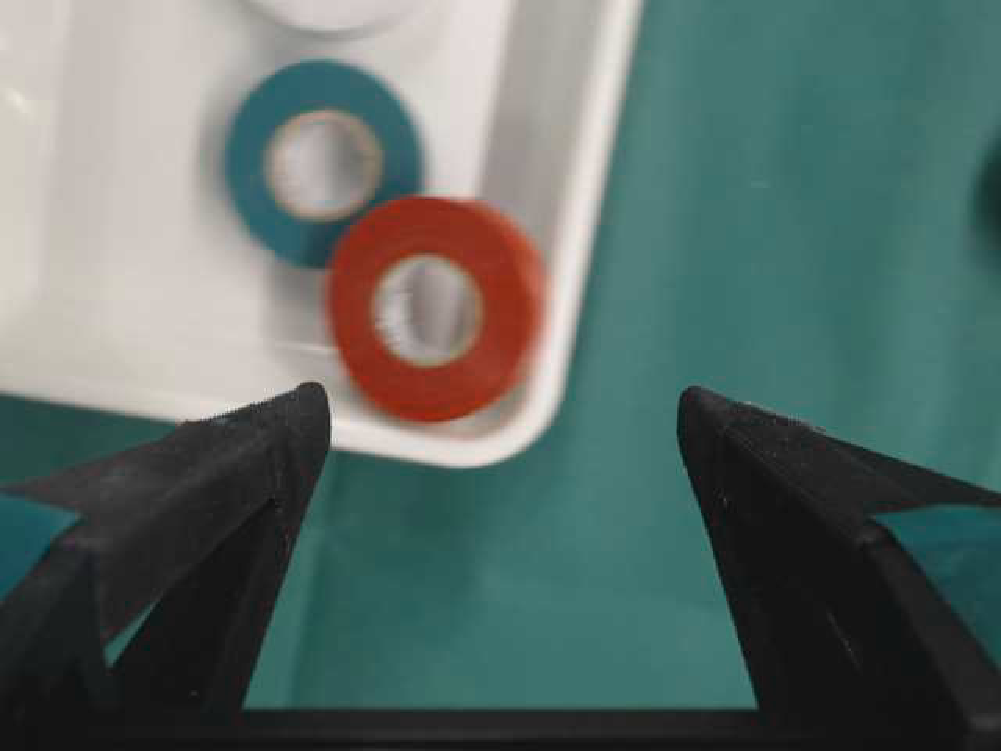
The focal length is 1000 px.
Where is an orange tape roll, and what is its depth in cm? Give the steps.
Pixel: (423, 379)
Endpoints: (436, 199), (436, 421)
Apparent size = 421 - 199 = 222 px
Real size ≈ 7.2 cm
Depth = focal length · real size / apparent size = 1000 · 7.2 / 222 = 32.4 cm
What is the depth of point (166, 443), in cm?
12.8
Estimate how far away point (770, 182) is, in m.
0.361
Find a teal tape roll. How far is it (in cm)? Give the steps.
Pixel: (310, 89)
Endpoints: (241, 214), (393, 95)
Apparent size = √((393 - 241)² + (214 - 95)²) = 193 px
Real size ≈ 6.7 cm
Depth = focal length · real size / apparent size = 1000 · 6.7 / 193 = 34.7 cm
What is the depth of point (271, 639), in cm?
39.3
